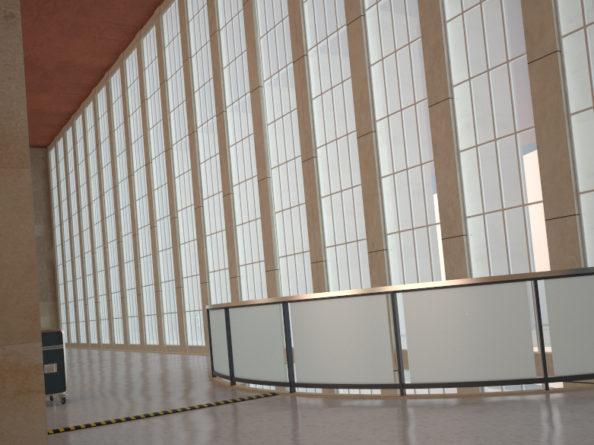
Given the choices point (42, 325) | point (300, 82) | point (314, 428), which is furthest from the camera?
point (42, 325)

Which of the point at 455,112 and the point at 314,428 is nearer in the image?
the point at 314,428

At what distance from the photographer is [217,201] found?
2988cm

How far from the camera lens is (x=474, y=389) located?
16334 millimetres

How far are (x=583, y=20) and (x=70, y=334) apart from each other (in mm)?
50459

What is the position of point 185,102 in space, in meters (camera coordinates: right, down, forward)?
(-5.23, -5.66, 32.47)

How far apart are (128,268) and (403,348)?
26.4m

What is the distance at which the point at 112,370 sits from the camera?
22.0 metres

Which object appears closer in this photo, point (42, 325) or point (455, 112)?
point (455, 112)

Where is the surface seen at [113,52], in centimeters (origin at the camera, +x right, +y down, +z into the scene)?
(-1079, -1002, 4087)

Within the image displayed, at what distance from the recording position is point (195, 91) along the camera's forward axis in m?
31.8

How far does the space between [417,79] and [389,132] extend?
1766mm

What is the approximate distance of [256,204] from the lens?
87.5 feet

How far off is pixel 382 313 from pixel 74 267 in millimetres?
46860

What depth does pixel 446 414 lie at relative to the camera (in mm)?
8664

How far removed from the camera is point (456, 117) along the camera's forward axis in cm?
1705

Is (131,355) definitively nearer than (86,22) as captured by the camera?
Yes

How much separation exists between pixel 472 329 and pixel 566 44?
24.5 feet

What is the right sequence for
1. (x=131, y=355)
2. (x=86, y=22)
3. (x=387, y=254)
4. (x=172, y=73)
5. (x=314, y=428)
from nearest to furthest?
(x=314, y=428), (x=387, y=254), (x=131, y=355), (x=172, y=73), (x=86, y=22)

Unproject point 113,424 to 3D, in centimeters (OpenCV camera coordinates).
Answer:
(-288, 317, 1055)

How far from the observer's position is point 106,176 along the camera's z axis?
4534cm

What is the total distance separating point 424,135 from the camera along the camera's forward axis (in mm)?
18140

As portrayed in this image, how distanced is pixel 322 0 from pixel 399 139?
6.27 m
